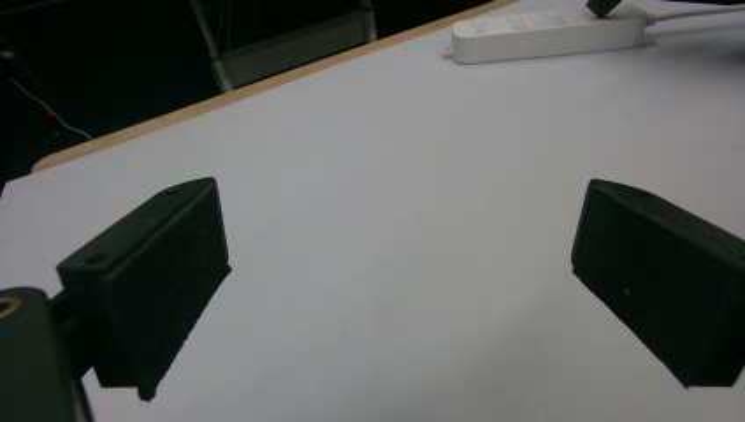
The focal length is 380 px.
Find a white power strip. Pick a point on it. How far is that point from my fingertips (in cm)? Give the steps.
Where the fingertips would meet: pixel (389, 194), depth ≈ 10.8 cm
White power strip: pixel (538, 34), depth ≈ 41.8 cm
Forward = object depth − fingertip depth = 41.8 − 10.8 = 31.0 cm
Right of the fingertips ≈ 17.8 cm
Down from the fingertips ≈ -19.1 cm
Straight-line distance = √(forward² + right² + down²) = √(31.0² + 17.8² + (-19.1)²) = 40.5 cm
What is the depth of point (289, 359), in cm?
19.5
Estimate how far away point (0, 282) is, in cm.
27.8
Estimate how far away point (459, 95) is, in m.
0.397
